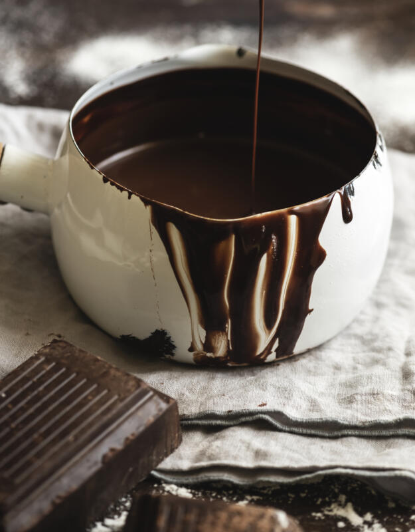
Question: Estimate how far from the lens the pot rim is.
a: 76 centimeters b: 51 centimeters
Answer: b

